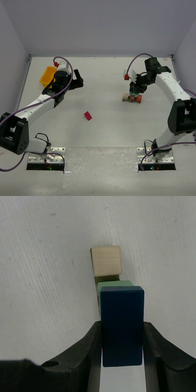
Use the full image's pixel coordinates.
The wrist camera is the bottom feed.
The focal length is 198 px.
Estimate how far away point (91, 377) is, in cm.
7.5
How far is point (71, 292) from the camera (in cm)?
25.8
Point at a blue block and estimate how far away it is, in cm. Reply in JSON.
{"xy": [121, 319], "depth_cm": 12.8}
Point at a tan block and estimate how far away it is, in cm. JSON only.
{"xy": [106, 260], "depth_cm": 19.9}
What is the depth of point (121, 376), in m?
0.298
